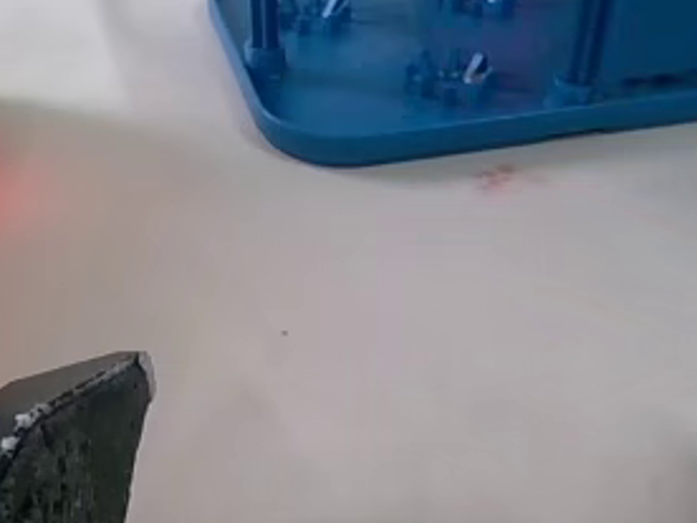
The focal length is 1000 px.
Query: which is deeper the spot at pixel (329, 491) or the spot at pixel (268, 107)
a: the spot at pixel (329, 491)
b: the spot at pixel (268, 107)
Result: b
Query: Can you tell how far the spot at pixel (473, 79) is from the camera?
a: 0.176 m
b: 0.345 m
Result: a
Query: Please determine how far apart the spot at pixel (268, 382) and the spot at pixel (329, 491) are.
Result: 0.018 m
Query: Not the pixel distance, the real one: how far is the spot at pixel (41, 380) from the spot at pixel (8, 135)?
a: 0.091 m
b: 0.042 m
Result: a
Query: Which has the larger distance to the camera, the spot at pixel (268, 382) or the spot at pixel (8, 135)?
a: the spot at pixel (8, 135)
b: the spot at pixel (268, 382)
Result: a
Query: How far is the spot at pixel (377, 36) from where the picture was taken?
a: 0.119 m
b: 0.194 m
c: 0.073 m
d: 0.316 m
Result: b
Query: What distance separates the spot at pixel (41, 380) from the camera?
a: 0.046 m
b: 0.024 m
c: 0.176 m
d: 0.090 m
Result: d
